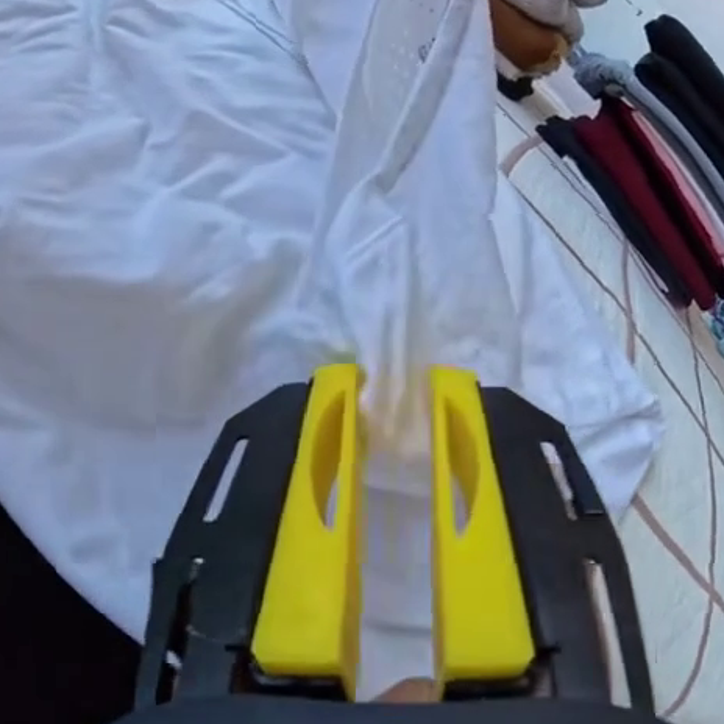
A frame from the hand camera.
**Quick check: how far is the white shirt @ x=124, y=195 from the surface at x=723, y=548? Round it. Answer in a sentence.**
The direct distance between the white shirt @ x=124, y=195 and the surface at x=723, y=548 works out to 51 centimeters.

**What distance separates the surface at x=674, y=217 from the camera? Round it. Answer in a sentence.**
In this image, the depth of the surface at x=674, y=217 is roughly 46 centimeters.

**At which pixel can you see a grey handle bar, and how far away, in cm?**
I don't see any grey handle bar in this image.

